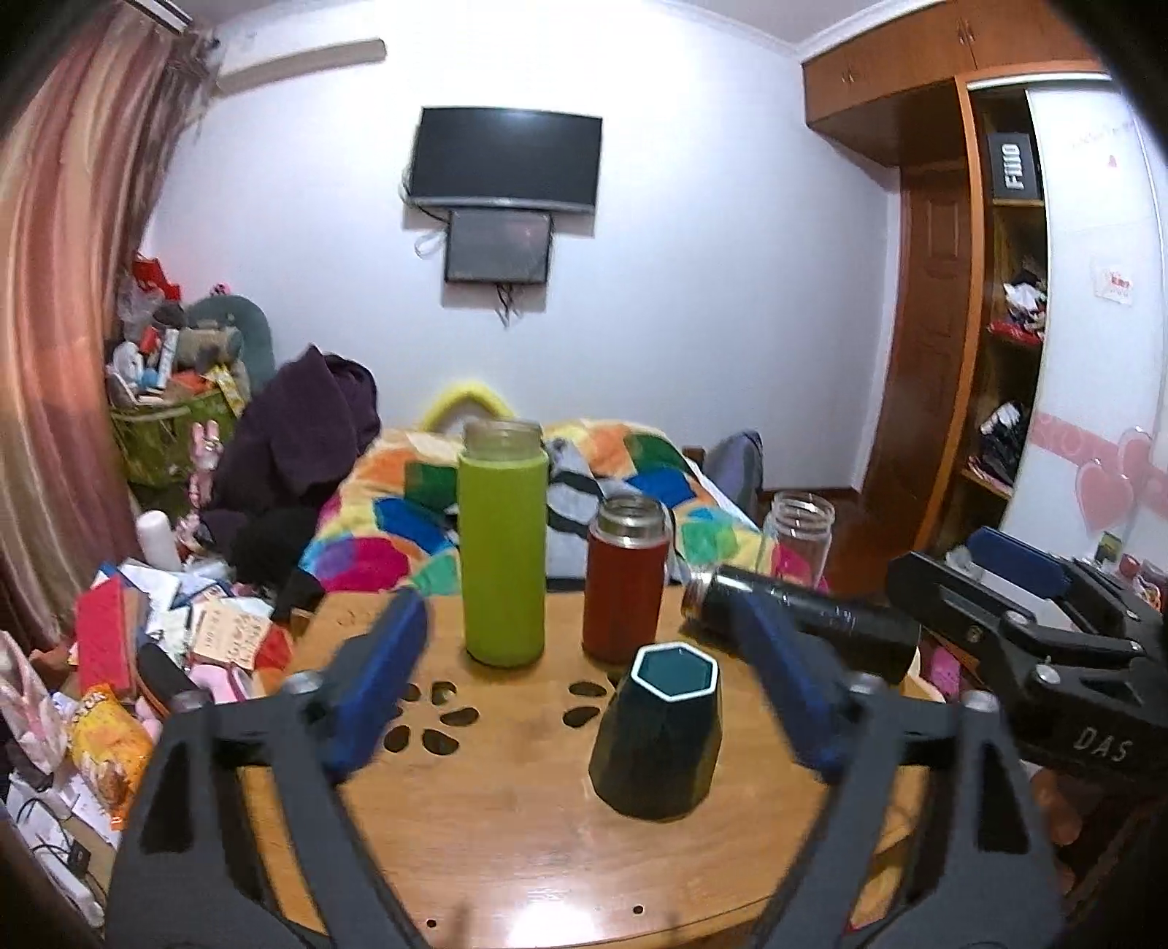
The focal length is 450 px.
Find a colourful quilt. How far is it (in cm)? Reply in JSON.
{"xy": [409, 512], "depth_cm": 78.0}
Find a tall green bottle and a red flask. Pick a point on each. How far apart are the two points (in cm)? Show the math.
Tall green bottle: at (504, 541), depth ≈ 29.7 cm
Red flask: at (626, 577), depth ≈ 31.5 cm
Gap in the image plane ≈ 8.9 cm
Depth gap = 31.5 − 29.7 = 1.8 cm
Distance = √(gap in the image plane² + depth gap²) = √(8.9² + 1.8²) = 9.1 cm
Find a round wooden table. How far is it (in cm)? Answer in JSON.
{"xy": [512, 825], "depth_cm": 18.8}
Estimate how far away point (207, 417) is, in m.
1.169
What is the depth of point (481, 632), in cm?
31.6
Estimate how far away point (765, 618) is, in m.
0.098
